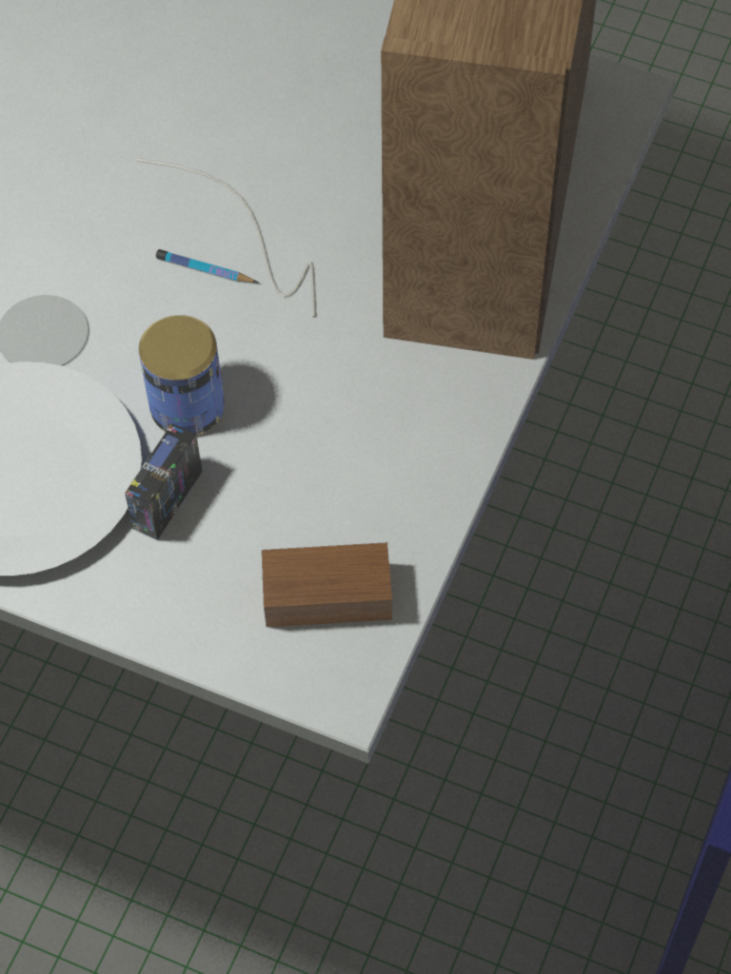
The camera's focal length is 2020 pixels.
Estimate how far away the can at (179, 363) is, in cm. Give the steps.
Actual size ≈ 11.6 cm
Edges: (173, 315), (188, 430)
Size in pixels = √((188 - 173)² + (430 - 315)²) = 116 px
Depth = focal length · actual size / size in pixels = 2020 · 11.6 / 116 = 202.0 cm
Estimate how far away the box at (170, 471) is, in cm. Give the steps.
Actual size ≈ 10.8 cm
Edges: (133, 528), (195, 434)
Size in pixels = √((195 - 133)² + (528 - 434)²) = 113 px
Depth = focal length · actual size / size in pixels = 2020 · 10.8 / 113 = 193.1 cm
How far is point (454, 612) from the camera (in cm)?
283.8
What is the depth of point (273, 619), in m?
1.862
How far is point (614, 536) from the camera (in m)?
2.896
